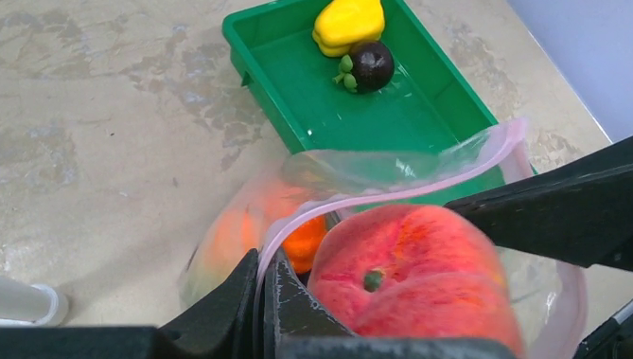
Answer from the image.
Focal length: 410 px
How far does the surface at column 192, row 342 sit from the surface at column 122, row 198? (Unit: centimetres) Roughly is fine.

Roughly 38 cm

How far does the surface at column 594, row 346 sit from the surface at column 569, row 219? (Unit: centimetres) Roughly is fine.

Roughly 49 cm

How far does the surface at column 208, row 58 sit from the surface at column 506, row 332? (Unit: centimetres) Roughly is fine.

Roughly 47 cm

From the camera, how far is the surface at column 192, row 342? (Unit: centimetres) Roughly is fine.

Roughly 6 cm

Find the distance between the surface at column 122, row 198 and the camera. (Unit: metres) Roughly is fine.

Roughly 0.40 m

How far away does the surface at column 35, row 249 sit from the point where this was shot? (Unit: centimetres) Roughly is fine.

Roughly 36 cm

